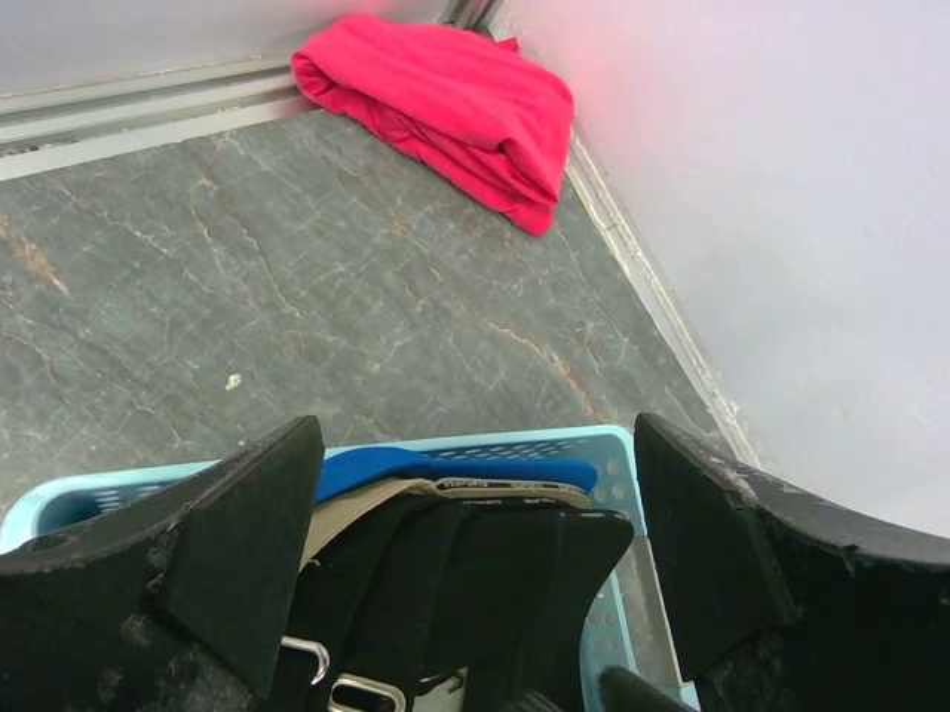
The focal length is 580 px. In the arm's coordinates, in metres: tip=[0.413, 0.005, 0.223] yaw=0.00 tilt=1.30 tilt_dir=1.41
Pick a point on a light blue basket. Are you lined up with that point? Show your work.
Light blue basket: pixel (83, 497)
Spot straight below the gripper: (358, 479)
Offset right in the image ≈ -0.089 m
Offset up in the image ≈ -0.007 m
Image right, in the arm's axes = (cos(yaw), sin(yaw)) = (cos(0.00), sin(0.00)) = (1.000, 0.000)
Image up, in the arm's axes = (-sin(yaw), cos(yaw)) = (0.000, 1.000)
Move = offset right × image right + offset up × image up = -0.089 × (1.000, 0.000) + (-0.007) × (0.000, 1.000) = (-0.089, -0.007) m
Goal = tip + move = (0.413, 0.005) + (-0.089, -0.007) = (0.324, -0.002) m
Length of the move = √((-0.089)² + (-0.007)²) = 0.089 m
Lined up (within 0.02 m)? 0.089 ≥ 0.02, so no
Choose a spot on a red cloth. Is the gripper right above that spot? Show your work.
Red cloth: pixel (450, 95)
Spot straight below the gripper: (358, 479)
Offset right in the image ≈ 0.066 m
Offset up in the image ≈ 0.281 m
Image right, in the arm's axes = (cos(yaw), sin(yaw)) = (cos(0.00), sin(0.00)) = (1.000, 0.000)
Image up, in the arm's axes = (-sin(yaw), cos(yaw)) = (0.000, 1.000)
Move = offset right × image right + offset up × image up = 0.066 × (1.000, 0.000) + 0.281 × (0.000, 1.000) = (0.066, 0.281) m
Goal = tip + move = (0.413, 0.005) + (0.066, 0.281) = (0.479, 0.286) m
Length of the move = √(0.066² + 0.281²) = 0.289 m
Lined up (within 0.02 m)? 0.289 ≥ 0.02, so no
